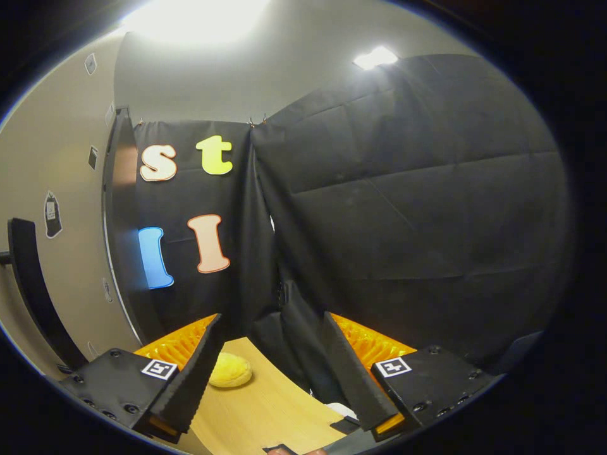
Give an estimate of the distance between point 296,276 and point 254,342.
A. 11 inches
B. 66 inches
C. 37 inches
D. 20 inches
D
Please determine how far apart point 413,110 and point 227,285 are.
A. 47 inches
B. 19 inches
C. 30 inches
A
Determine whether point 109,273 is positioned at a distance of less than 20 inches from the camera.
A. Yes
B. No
A
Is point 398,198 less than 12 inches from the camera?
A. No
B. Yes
A
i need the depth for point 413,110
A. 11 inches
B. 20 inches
B
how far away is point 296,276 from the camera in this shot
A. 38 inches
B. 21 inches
A
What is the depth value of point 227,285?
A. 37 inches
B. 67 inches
A
